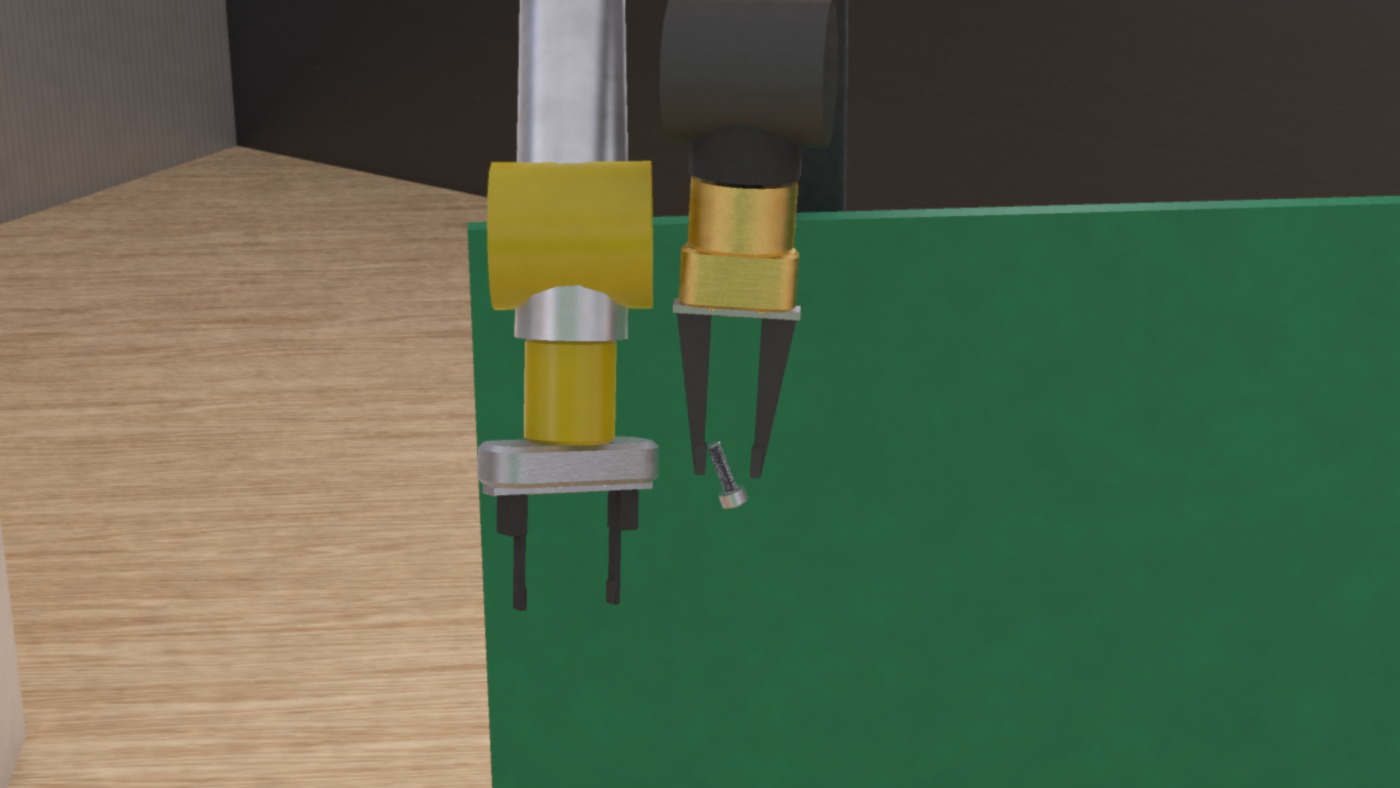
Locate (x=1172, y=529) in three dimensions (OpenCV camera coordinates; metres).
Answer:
(0.394, 0.113, 2.135)

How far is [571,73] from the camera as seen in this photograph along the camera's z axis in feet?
5.903

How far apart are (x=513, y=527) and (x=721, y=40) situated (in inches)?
14.15

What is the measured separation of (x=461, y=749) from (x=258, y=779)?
0.308m

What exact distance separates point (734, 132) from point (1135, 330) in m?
0.528

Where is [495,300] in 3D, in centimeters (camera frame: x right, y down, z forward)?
(-13.9, -6.3, 173.4)

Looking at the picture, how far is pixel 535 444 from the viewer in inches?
68.59

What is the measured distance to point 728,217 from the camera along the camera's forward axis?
5.535 feet

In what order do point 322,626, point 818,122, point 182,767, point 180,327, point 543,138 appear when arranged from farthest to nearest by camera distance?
point 180,327
point 322,626
point 182,767
point 543,138
point 818,122

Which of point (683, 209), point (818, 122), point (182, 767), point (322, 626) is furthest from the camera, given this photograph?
point (683, 209)

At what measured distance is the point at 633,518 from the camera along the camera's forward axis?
1.785 meters

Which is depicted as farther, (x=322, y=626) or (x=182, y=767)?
(x=322, y=626)

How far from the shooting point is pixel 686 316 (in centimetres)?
173.7

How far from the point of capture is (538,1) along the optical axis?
1.855 m

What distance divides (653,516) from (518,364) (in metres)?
0.173

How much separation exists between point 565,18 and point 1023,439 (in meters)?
0.541

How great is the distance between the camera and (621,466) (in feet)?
5.765

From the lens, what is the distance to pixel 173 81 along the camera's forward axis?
676.0 centimetres

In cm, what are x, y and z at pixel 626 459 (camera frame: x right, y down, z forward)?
(-5.1, 4.5, 175.9)

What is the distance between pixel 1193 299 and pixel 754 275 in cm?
50.1

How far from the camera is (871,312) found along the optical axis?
2045mm

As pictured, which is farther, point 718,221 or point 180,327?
point 180,327

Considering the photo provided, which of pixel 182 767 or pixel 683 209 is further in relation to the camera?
pixel 683 209
